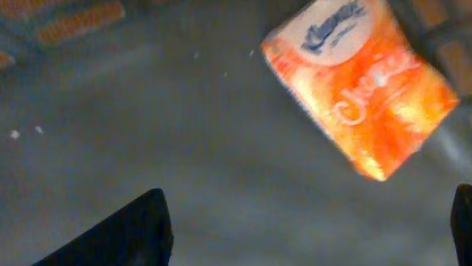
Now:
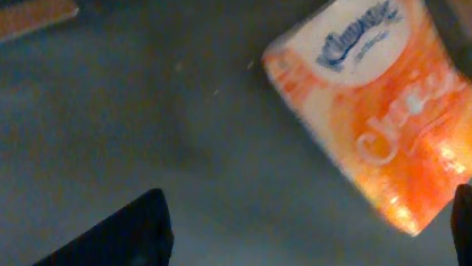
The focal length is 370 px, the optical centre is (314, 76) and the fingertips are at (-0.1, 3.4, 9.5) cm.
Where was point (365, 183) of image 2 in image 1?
[342, 140]
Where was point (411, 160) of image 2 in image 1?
[377, 122]
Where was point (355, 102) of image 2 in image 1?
[331, 78]
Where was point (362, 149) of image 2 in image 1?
[338, 114]
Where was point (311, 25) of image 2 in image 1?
[297, 20]
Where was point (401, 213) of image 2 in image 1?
[370, 162]
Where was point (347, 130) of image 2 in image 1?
[326, 99]
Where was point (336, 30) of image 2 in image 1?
[316, 23]
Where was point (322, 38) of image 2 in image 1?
[306, 29]
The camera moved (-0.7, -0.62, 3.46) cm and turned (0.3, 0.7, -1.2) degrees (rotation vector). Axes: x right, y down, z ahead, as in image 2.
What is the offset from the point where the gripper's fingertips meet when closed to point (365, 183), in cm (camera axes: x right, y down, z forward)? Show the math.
In image 1: (342, 140)
Lens distortion: small
Without the rotation = (342, 140) rotated by (-0.3, -0.7, 1.2) degrees = (336, 142)
Disparity in y = 142 - 183 = -41 px
Pixels from centre = 142 - 76 = 66 px
Depth = (focal length * move down - pixels from centre * move ahead) / disparity = (370 * (-0.62) - 66 * 3.46) / (-41) = (-229.4 - 228.36) / (-41) = -457.76 / (-41) = 11.2 cm
Right of the camera = (x - centre x) * depth / focal length = (365 - 314) * 11.2 / 370 = 1.5 cm
Down from the camera = (y - centre y) * depth / focal length = (183 - 76) * 11.2 / 370 = 3.2 cm
From the fingertips = (right, down, depth) - fingertips = (1.5, 3.2, 11.2) - (-0.1, 3.4, 9.5) = (1.6, -0.2, 1.7) cm
Between the fingers? maybe
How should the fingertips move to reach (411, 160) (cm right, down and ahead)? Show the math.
In image 1: (377, 122)
Lens distortion: small
Without the rotation = (377, 122) rotated by (-0.3, -0.7, 1.2) degrees = (371, 125)
Disparity in x = 371 - 411 = -40 px
Pixels from centre = 371 - 314 = 57 px
Depth = (focal length * move right - pixels from centre * move ahead) / disparity = (370 * (-0.7) - 57 * 3.46) / (-40) = (-259 - 197.22) / (-40) = -456.22 / (-40) = 11.4 cm
Right of the camera = (x - centre x) * depth / focal length = (411 - 314) * 11.4 / 370 = 3.0 cm
Down from the camera = (y - centre y) * depth / focal length = (160 - 76) * 11.4 / 370 = 2.6 cm
From the fingertips = (right, down, depth) - fingertips = (3.0, 2.6, 11.4) - (-0.1, 3.4, 9.5) = (3.1, -0.8, 1.9) cm
Between the fingers? no
